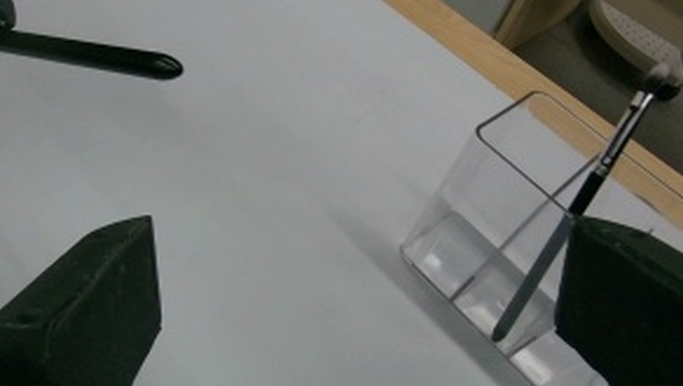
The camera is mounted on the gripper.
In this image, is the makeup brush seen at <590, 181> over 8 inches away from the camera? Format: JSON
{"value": true}
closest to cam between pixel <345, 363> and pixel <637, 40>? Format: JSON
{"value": "pixel <345, 363>"}
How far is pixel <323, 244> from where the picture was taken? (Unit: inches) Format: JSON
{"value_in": 11.5}
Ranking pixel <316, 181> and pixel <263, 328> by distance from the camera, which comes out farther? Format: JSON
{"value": "pixel <316, 181>"}
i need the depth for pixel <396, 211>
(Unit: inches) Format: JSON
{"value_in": 12.7}
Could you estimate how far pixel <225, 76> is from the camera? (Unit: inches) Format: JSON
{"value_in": 14.2}
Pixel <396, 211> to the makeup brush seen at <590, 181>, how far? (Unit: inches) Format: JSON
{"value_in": 4.5}
